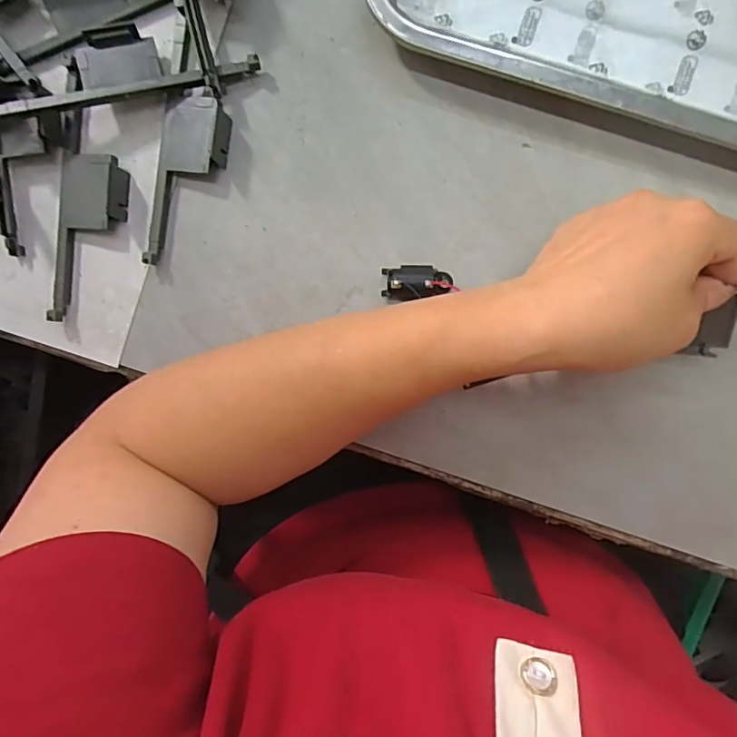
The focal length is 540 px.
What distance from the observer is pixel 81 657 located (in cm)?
16.1

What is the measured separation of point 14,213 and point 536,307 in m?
0.283

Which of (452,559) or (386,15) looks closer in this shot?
(386,15)

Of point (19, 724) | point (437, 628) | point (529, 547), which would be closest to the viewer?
point (19, 724)

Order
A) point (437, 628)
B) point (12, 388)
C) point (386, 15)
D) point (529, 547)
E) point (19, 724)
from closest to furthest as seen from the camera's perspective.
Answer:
1. point (19, 724)
2. point (437, 628)
3. point (386, 15)
4. point (529, 547)
5. point (12, 388)

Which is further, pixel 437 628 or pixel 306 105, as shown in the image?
pixel 306 105

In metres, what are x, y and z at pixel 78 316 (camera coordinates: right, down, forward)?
(-0.162, -0.029, 0.303)

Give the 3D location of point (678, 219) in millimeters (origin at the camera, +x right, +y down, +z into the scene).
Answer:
(123, -59, 216)

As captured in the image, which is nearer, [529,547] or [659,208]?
[659,208]

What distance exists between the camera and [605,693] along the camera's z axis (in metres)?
0.202

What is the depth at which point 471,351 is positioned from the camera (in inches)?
8.47

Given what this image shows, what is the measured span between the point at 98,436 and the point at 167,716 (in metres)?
0.115

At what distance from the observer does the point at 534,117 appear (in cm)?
29.2

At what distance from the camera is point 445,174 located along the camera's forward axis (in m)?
0.293

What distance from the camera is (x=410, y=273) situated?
0.283 metres

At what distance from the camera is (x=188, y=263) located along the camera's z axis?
0.981 feet

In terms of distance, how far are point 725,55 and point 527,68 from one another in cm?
11.0

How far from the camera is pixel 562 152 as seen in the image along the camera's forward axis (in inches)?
11.41

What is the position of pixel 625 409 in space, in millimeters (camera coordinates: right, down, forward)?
(136, 22, 286)

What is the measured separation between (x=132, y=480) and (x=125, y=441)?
0.018 meters

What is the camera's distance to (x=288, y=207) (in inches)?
11.64
